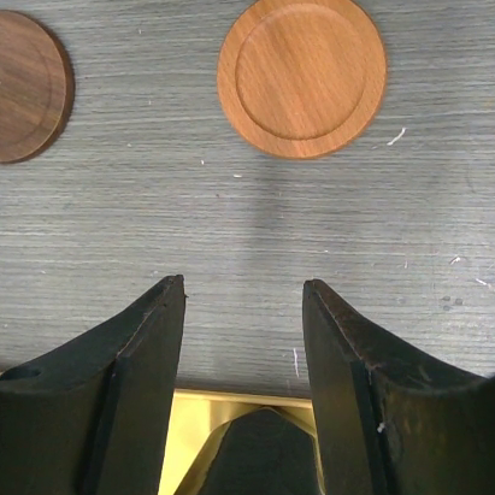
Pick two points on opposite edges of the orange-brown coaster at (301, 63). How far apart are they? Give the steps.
Actual size ≈ 8.8 cm
Edges: (218, 72), (386, 72)
Size in pixels = 386 - 218 = 168 px
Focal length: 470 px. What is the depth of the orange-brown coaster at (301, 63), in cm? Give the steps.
Depth = focal length · actual size / size in pixels = 470 · 8.8 / 168 = 24.6 cm
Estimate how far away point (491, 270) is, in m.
0.248
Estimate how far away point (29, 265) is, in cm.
29.4
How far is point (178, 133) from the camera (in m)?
0.270
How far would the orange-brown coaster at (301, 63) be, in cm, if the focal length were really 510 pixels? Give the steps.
Depth = focal length · actual size / size in pixels = 510 · 8.8 / 168 = 26.7 cm
